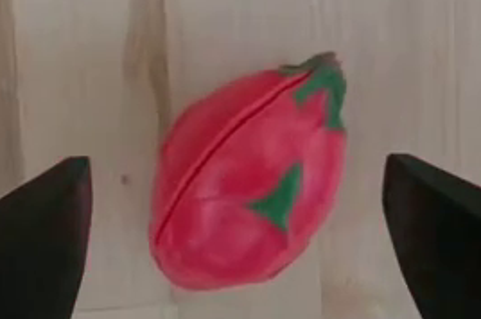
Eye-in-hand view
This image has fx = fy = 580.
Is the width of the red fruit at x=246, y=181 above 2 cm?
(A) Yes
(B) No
A
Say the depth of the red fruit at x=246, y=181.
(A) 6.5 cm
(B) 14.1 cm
B
